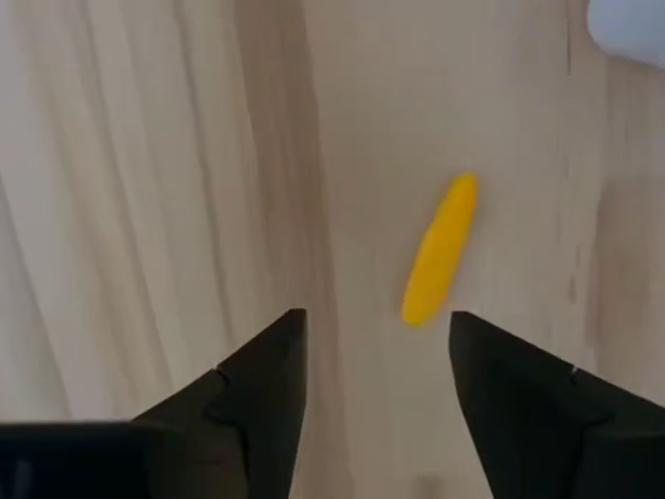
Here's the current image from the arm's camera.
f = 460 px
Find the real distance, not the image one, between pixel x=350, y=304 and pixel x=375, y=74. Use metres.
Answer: My estimate is 0.096 metres.
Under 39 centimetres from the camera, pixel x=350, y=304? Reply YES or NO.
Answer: YES
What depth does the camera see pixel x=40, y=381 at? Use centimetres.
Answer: Roughly 22.8 centimetres.
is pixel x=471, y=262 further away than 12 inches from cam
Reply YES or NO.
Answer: NO
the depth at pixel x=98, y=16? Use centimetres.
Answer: I'd estimate 18.4 centimetres.
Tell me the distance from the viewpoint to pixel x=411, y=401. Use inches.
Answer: About 8.4 inches from the camera.
